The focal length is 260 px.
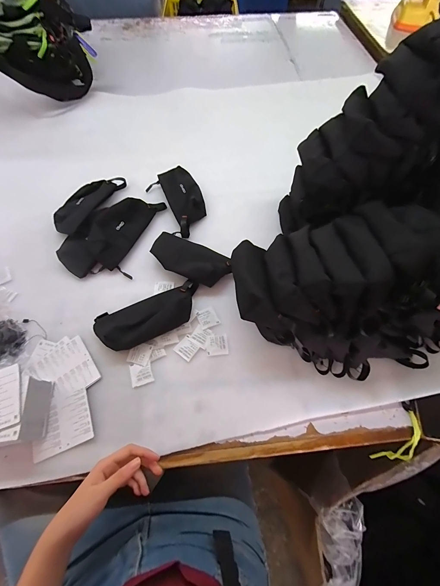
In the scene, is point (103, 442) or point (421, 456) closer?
point (103, 442)

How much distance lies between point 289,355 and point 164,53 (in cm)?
154.0

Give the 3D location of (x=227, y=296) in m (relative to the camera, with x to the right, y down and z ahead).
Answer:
(0.017, 0.007, 0.564)

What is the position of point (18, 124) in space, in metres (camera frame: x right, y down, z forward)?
(-0.713, -0.598, 0.923)

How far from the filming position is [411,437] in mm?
441

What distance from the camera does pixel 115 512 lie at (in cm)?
43.1

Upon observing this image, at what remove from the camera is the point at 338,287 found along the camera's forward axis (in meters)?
0.39

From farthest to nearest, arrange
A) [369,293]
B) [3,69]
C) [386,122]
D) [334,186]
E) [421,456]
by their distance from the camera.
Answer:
[3,69]
[421,456]
[334,186]
[386,122]
[369,293]

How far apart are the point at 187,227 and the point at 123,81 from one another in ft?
3.82

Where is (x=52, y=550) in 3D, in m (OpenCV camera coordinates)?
(-0.204, 0.313, 0.317)

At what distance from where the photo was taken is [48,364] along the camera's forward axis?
0.49 m

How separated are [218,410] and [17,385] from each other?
324 millimetres

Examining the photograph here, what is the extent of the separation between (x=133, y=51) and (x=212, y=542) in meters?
1.81

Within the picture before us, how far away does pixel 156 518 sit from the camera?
42.3 cm

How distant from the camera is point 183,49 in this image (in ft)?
4.08

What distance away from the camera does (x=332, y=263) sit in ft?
1.36

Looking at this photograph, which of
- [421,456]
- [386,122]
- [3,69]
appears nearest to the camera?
[386,122]

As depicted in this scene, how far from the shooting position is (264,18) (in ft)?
4.37

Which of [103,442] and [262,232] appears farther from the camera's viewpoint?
[262,232]

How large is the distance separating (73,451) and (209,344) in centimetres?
28.3

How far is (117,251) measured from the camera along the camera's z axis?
0.60m

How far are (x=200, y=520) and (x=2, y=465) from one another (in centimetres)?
33.1

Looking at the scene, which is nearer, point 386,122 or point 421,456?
point 386,122
